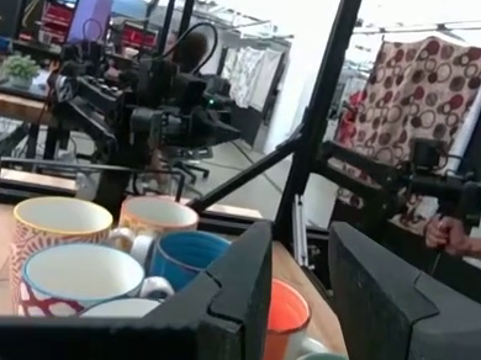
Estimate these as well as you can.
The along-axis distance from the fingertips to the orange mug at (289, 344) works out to 140 millimeters.
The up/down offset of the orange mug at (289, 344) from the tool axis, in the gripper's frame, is 169 millimeters down.
